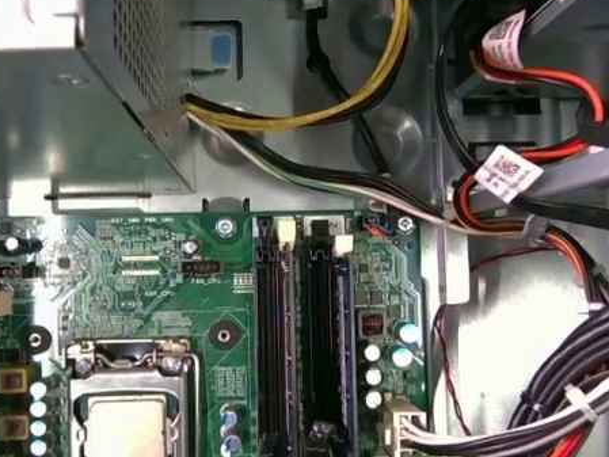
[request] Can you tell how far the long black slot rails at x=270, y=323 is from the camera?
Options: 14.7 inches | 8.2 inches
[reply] 8.2 inches
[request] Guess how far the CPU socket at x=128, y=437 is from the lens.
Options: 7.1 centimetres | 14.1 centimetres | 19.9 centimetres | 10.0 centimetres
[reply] 19.9 centimetres
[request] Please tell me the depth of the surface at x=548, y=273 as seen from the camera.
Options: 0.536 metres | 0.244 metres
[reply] 0.244 metres
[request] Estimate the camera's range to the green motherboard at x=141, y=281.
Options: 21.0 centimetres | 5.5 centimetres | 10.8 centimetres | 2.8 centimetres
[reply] 21.0 centimetres
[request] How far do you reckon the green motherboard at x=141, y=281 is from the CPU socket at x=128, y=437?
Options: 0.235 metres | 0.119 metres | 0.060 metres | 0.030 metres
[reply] 0.060 metres
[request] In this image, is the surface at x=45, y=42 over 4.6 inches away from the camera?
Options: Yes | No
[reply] No
